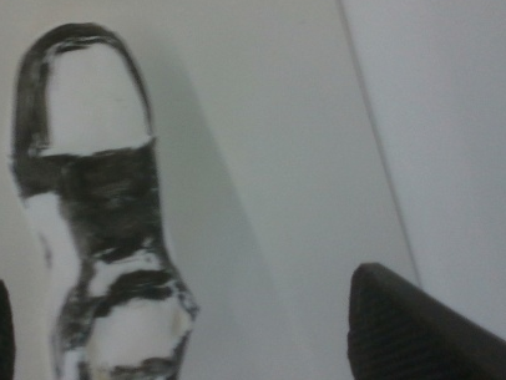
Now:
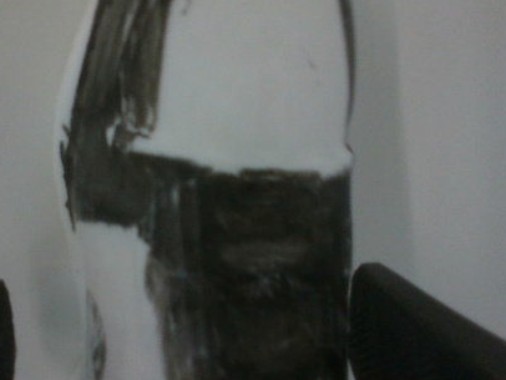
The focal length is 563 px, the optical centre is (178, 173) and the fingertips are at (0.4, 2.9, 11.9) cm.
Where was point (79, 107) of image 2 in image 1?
[14, 143]
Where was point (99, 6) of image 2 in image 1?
[16, 93]
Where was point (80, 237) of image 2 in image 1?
[29, 204]
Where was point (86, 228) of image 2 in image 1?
[30, 199]
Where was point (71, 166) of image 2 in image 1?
[17, 172]
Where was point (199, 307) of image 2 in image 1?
[84, 216]
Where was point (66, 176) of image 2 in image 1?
[16, 178]
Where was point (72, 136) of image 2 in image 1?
[15, 157]
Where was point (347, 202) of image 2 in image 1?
[151, 159]
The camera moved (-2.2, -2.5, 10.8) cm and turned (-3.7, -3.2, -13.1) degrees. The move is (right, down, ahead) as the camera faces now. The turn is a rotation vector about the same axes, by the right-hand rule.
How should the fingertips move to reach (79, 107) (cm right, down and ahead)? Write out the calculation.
In image 1: (14, 143)
Lens distortion: small
With the camera's turn undone = (14, 143) rotated by (3.7, 3.2, 13.1) degrees = (61, 75)
Parallax in y = 75 − 107 = -32 px
Pixels from centre = 75 − 173 = -98 px
Depth = (focal length × move down − pixels from centre × move ahead) / parallax = (563 × (-2.5) − (-98) × 10.8) / (-32) = (-1407.5 − (-1058.4)) / (-32) = -349.1 / (-32) = 10.9 cm
Right of the camera = (x − centre x) × depth / focal length = (79 − 178) × 10.9 / 563 = -1.9 cm
Down from the camera = (y − centre y) × depth / focal length = (107 − 173) × 10.9 / 563 = -1.3 cm
From the fingertips = (right, down, depth) − fingertips = (-1.9, -1.3, 10.9) − (0.4, 2.9, 11.9) = (-2.3, -4.2, -1.0) cm
Would the fingertips close on that exact spot? no
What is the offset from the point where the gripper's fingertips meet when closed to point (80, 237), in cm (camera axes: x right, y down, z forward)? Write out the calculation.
In image 1: (29, 204)
Lens distortion: small
With the camera's turn undone = (29, 204) rotated by (3.7, 3.2, 13.1) degrees = (63, 137)
Parallax in y = 137 − 237 = -100 px
Pixels from centre = 137 − 173 = -36 px
Depth = (focal length × move down − pixels from centre × move ahead) / parallax = (563 × (-2.5) − (-36) × 10.8) / (-100) = (-1407.5 − (-388.8)) / (-100) = -1018.7 / (-100) = 10.2 cm
Right of the camera = (x − centre x) × depth / focal length = (80 − 178) × 10.2 / 563 = -1.8 cm
Down from the camera = (y − centre y) × depth / focal length = (237 − 173) × 10.2 / 563 = 1.2 cm
From the fingertips = (right, down, depth) − fingertips = (-1.8, 1.2, 10.2) − (0.4, 2.9, 11.9) = (-2.2, -1.7, -1.7) cm
Would the fingertips close on that exact spot? no
